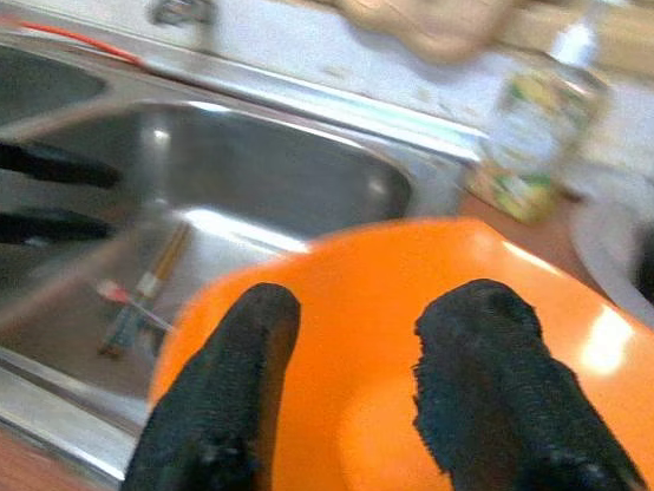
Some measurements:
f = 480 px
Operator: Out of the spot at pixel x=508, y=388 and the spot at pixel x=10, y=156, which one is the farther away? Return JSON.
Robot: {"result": "spot at pixel x=10, y=156"}
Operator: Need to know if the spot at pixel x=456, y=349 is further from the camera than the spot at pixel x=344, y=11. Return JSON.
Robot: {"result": false}
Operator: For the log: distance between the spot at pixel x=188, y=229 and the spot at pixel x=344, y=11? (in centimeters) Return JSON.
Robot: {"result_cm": 30.8}
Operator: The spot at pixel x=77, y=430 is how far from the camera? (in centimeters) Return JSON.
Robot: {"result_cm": 19.2}
